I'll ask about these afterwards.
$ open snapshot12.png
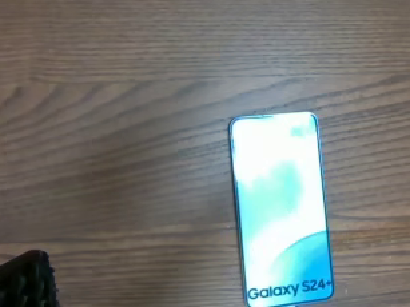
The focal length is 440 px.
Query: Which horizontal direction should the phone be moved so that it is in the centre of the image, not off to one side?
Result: Left.
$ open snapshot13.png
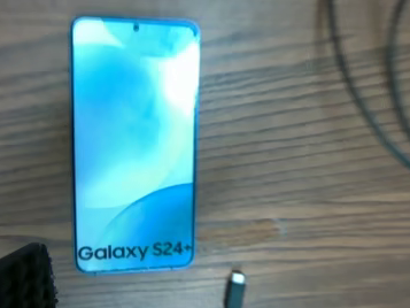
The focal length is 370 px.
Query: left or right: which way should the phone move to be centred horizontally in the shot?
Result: Right.
